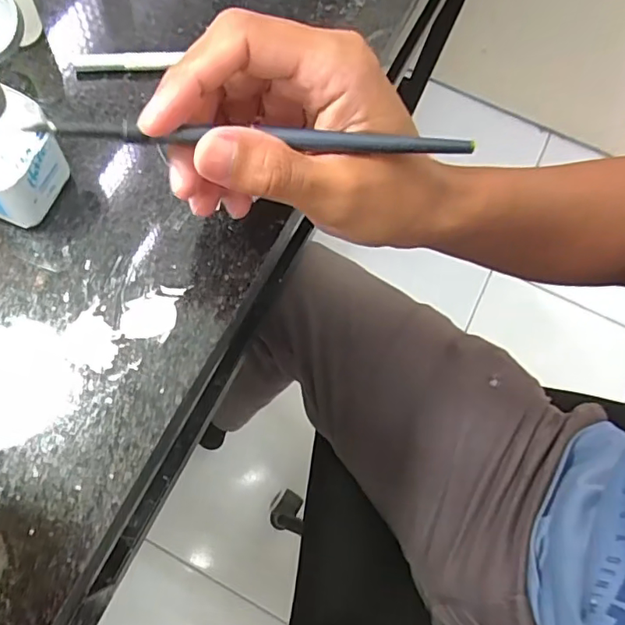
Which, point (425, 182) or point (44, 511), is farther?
point (425, 182)

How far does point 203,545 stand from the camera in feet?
2.937

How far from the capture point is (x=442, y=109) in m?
1.224

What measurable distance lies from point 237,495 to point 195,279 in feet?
2.567

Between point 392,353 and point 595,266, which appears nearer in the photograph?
point 595,266

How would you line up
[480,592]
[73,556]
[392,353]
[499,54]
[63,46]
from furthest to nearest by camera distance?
[499,54], [392,353], [480,592], [63,46], [73,556]

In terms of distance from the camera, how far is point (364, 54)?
7.78 inches

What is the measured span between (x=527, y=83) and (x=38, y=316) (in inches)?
46.82

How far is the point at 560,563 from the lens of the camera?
0.363 m

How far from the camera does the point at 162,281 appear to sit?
243mm

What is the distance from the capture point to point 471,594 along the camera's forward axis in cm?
41.1

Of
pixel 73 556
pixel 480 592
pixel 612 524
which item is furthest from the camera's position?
pixel 480 592

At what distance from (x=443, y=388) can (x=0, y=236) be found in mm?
388

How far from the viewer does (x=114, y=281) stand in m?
0.240

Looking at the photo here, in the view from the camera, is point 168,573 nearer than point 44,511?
No

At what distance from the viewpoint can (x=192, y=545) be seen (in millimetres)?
890

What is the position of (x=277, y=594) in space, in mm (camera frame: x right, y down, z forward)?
(-69, 493, 889)

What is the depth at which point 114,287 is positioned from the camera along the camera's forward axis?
238 millimetres

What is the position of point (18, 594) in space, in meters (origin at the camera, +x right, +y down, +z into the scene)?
(-0.117, 0.112, 0.188)

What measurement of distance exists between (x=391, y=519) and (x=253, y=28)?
0.455 metres

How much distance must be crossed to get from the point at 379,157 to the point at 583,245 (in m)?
0.182

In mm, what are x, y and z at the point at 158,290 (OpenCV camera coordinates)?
(-75, -10, 241)

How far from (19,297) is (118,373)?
2.37 inches
